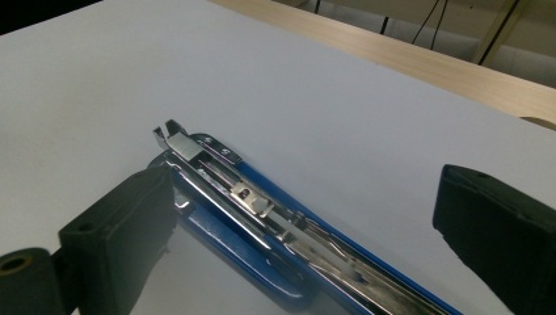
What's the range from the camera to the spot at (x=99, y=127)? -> Roughly 9.3 inches
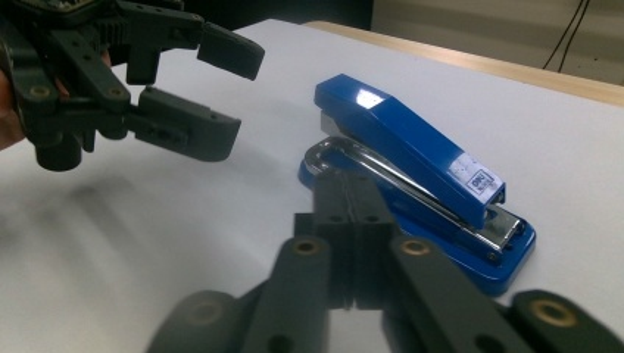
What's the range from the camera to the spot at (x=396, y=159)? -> Roughly 6.4 inches
